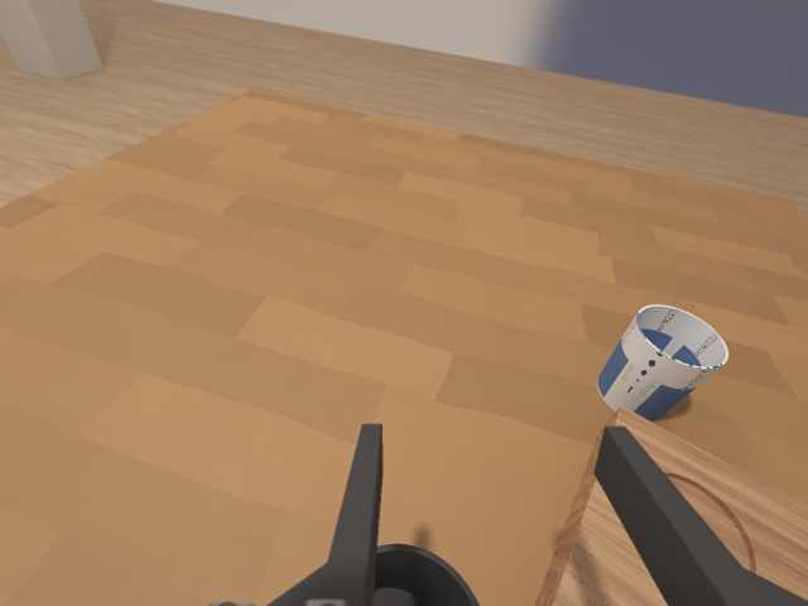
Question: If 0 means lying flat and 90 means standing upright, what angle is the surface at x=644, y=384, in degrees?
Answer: 87

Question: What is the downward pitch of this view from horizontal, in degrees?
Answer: 43

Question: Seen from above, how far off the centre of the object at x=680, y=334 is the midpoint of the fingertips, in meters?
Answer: 0.165

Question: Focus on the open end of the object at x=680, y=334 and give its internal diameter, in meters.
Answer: 0.044

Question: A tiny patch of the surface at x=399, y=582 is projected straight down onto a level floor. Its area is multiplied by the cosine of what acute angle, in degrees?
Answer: 87

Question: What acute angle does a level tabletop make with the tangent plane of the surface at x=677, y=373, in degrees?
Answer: 88

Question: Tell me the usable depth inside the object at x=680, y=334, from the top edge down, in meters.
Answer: 0.049

